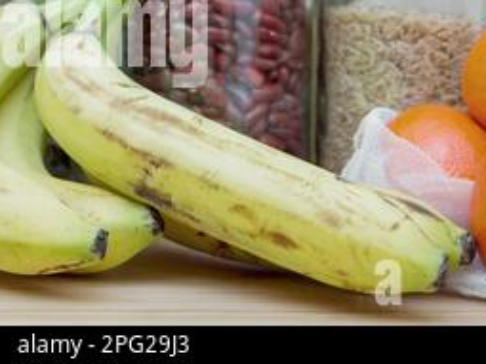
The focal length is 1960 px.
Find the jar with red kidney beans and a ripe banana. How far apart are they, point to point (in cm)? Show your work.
Jar with red kidney beans: pixel (227, 18), depth ≈ 83.4 cm
Ripe banana: pixel (235, 182), depth ≈ 74.2 cm
Gap in the image plane ≈ 6.4 cm
Depth gap = 83.4 − 74.2 = 9.2 cm
Total distance = √(gap in the image plane² + depth gap²) = √(6.4² + 9.2²) = 11.2 cm
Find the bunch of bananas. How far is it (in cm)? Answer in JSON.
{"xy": [126, 168], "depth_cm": 76.5}
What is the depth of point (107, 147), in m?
0.768
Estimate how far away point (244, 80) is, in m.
0.841
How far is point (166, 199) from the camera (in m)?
0.759
